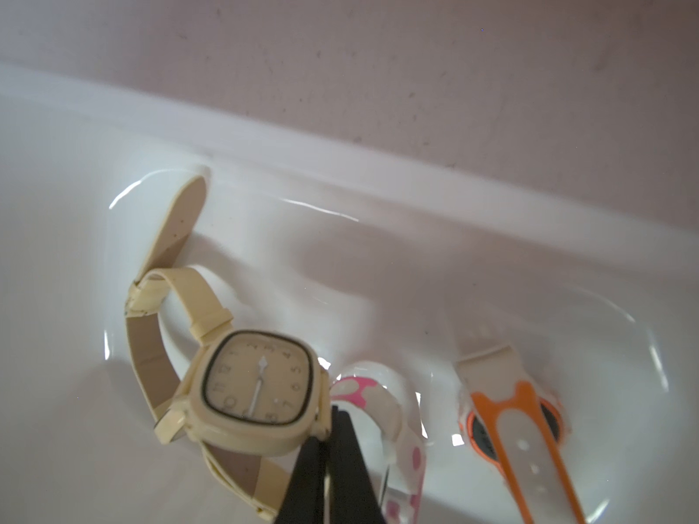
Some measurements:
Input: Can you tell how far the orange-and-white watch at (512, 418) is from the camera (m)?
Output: 0.083 metres
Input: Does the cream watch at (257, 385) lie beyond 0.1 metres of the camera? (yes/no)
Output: no
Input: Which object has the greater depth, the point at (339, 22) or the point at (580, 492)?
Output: the point at (580, 492)
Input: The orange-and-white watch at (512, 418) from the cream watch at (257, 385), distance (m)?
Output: 0.069 metres
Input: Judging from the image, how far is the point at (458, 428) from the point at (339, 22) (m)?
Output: 0.143 metres
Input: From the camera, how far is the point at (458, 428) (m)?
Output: 0.118 metres
